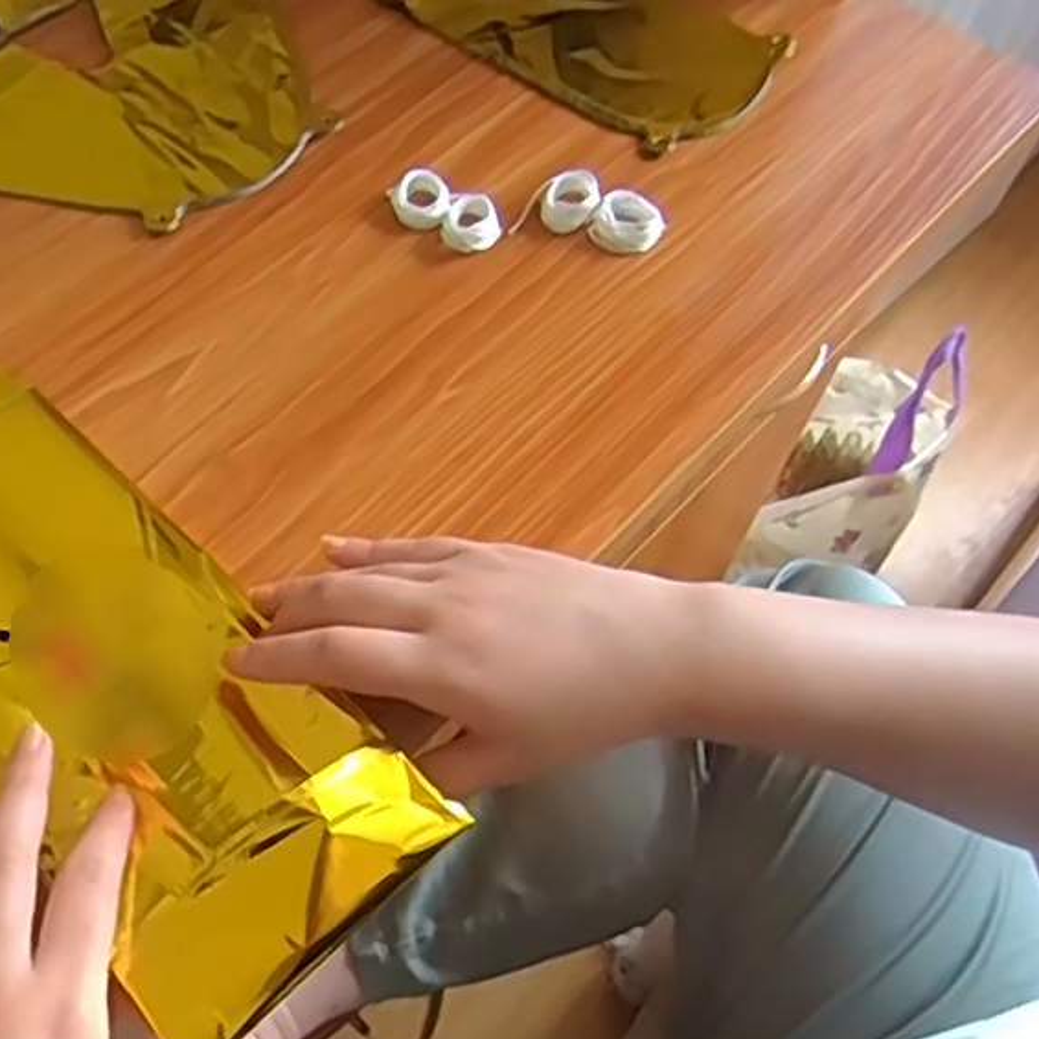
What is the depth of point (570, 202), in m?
0.513
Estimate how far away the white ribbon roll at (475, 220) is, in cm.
51.5
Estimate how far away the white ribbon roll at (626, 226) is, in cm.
51.2
